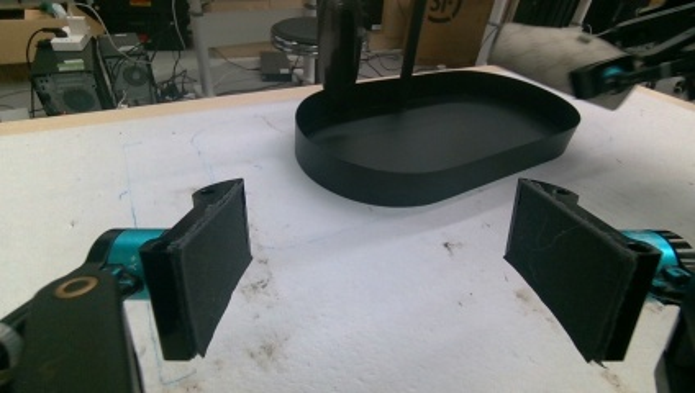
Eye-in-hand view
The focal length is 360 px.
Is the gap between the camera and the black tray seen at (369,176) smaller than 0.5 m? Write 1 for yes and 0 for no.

1

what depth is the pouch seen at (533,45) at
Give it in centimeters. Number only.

28.6

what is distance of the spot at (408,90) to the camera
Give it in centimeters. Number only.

38.5

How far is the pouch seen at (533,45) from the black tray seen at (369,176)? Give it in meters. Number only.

0.179

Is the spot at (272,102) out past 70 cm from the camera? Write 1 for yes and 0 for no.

0

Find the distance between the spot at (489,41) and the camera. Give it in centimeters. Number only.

206.5

